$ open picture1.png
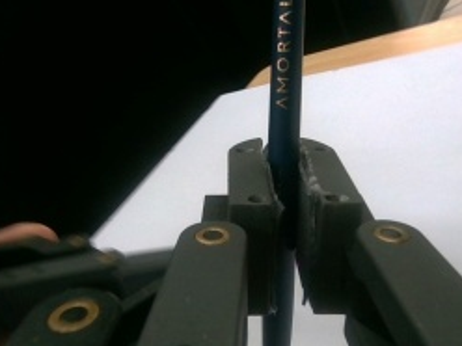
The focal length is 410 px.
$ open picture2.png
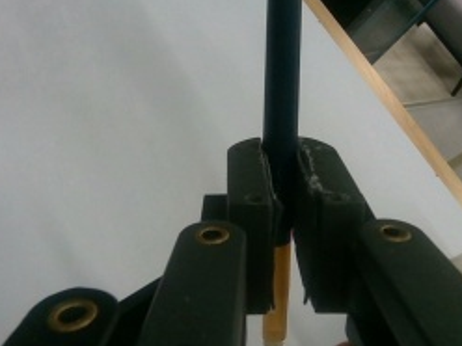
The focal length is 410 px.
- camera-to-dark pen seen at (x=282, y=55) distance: 98 millimeters.
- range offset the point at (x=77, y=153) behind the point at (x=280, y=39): 91 millimeters.
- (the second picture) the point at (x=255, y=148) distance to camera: 107 millimeters.
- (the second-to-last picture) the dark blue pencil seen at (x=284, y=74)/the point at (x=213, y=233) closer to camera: The point at (x=213, y=233).
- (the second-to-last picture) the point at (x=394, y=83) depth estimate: 373 millimeters.
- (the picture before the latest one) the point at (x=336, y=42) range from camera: 1391 millimeters.
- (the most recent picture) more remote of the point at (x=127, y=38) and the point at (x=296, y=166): The point at (x=127, y=38).
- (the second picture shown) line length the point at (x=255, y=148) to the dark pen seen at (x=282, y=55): 24 millimeters.
